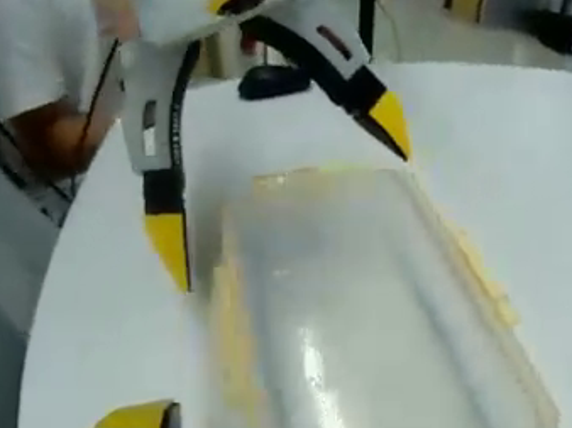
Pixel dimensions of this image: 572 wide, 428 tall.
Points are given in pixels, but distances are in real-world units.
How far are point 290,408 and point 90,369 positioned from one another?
143mm

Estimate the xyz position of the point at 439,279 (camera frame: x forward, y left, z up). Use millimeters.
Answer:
(221, -101, -44)

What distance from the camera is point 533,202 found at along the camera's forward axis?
0.864 feet

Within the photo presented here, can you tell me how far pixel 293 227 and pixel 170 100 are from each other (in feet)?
0.466

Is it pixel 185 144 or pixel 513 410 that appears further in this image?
pixel 185 144

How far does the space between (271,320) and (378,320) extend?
0.217 feet

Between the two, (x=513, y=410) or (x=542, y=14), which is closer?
(x=513, y=410)

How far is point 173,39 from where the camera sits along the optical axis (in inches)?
5.17

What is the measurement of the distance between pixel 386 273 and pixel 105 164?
34.4 centimetres

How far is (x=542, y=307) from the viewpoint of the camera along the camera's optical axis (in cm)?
18.9

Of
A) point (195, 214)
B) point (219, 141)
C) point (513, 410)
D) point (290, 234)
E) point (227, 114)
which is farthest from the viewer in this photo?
point (227, 114)

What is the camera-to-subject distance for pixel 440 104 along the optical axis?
16.22 inches

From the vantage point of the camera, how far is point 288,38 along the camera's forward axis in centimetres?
17.6

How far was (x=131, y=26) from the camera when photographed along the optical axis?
13.9cm

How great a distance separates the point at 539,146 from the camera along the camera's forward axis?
0.330 m

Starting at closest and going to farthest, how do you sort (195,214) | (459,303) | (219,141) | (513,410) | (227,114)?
(513,410), (459,303), (195,214), (219,141), (227,114)

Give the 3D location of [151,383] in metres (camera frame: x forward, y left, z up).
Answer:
(0.194, 0.089, -0.099)

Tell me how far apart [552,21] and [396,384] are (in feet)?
15.214

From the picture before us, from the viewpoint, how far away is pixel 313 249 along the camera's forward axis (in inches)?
10.02

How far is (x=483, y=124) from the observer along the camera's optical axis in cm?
37.1

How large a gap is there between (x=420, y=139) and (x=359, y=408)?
0.918ft

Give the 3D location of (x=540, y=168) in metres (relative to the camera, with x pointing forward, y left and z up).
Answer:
(0.300, -0.258, 0.053)

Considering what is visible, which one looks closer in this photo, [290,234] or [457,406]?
[457,406]
